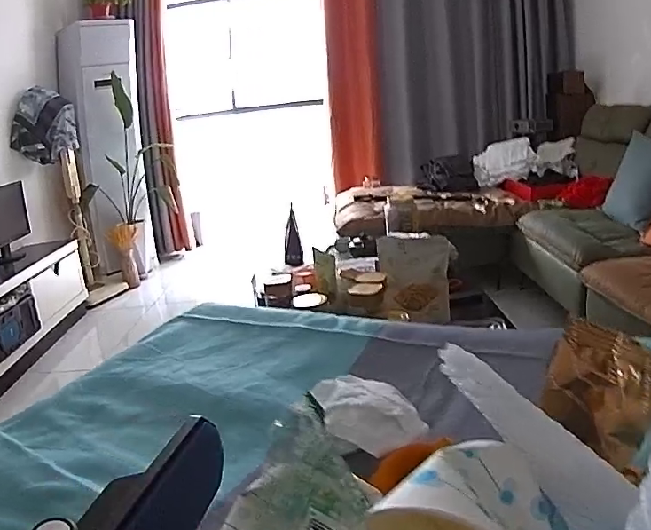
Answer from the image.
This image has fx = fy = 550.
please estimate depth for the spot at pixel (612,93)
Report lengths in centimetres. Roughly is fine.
About 268 centimetres
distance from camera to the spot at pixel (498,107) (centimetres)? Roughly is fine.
About 331 centimetres
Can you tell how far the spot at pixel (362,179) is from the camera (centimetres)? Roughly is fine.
About 350 centimetres
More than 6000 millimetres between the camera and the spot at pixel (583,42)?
No
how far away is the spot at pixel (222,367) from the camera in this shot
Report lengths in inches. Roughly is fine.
About 15 inches
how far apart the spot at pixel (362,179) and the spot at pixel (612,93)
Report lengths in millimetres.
About 1645 millimetres
